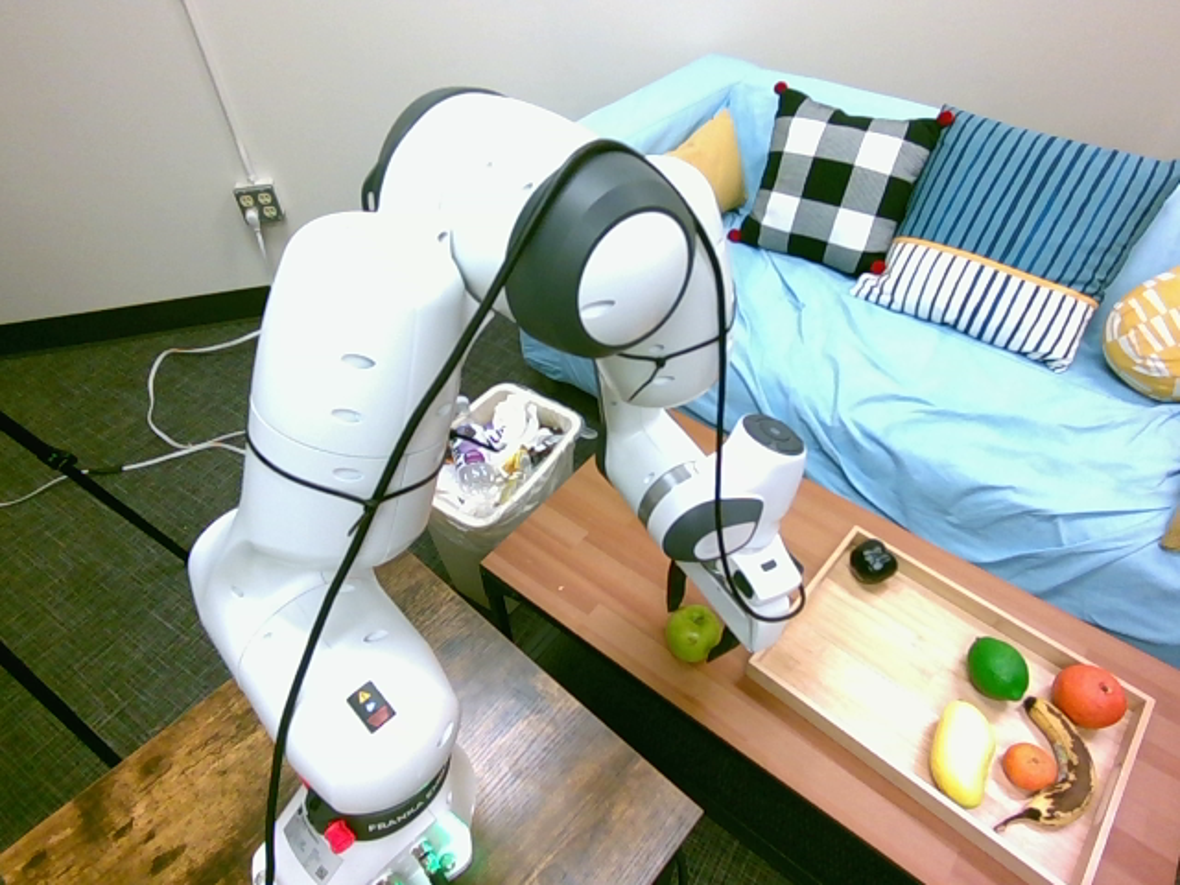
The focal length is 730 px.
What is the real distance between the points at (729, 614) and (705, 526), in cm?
20.4
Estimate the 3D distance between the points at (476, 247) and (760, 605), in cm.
54.4
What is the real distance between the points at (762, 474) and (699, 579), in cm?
21.9
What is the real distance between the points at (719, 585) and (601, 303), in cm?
56.3
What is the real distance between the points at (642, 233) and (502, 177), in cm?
8.2
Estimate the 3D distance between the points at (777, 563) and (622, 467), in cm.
20.6
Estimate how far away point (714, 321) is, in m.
0.507
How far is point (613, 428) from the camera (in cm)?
74.3
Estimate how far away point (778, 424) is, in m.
0.746
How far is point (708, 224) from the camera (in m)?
0.466
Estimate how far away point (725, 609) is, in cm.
85.1
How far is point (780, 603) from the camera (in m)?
0.799
